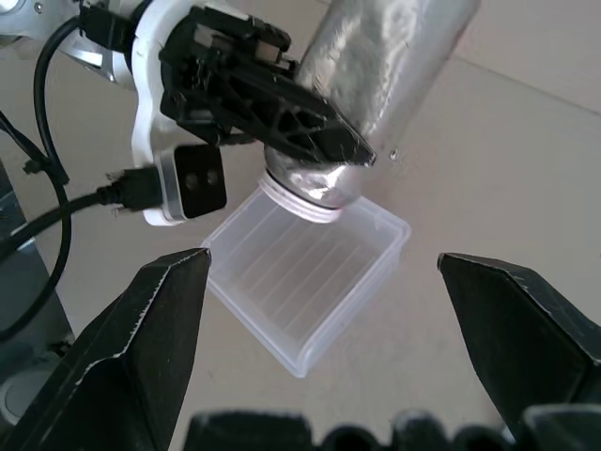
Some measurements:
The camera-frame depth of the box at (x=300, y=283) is 27 centimetres.
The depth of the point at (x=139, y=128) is 17 centimetres.
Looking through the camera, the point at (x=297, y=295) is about 26 centimetres away.
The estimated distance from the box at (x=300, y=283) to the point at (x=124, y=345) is 21 centimetres.
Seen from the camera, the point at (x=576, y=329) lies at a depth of 6 centimetres.
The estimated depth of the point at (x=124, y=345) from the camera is 6 centimetres.
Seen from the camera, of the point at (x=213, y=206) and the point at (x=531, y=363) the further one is the point at (x=213, y=206).
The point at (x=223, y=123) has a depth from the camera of 16 centimetres.
